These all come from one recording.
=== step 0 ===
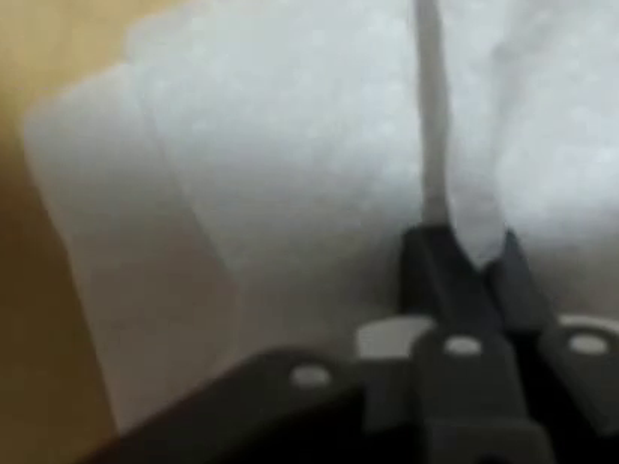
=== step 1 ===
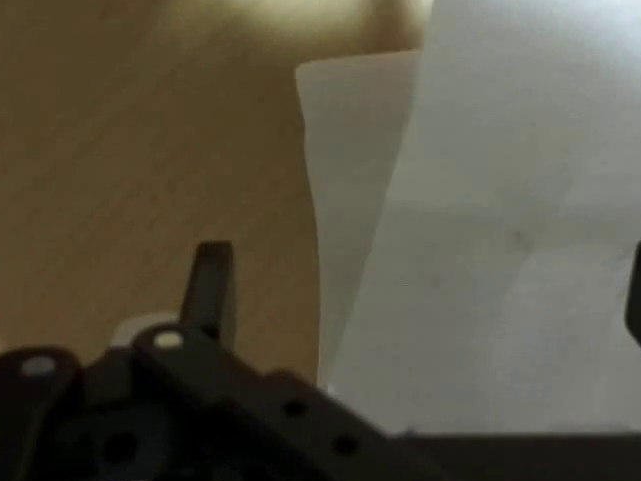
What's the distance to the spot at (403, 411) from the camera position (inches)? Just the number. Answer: 9.6
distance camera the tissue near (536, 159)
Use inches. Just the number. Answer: 8.7
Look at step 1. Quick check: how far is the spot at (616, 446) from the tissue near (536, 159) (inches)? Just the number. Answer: 5.4
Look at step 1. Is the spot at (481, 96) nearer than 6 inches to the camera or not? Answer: No
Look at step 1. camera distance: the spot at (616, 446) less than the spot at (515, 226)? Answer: Yes
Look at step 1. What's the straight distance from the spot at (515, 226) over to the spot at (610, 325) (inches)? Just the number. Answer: 1.6
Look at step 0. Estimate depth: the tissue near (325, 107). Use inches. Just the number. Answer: 6.5
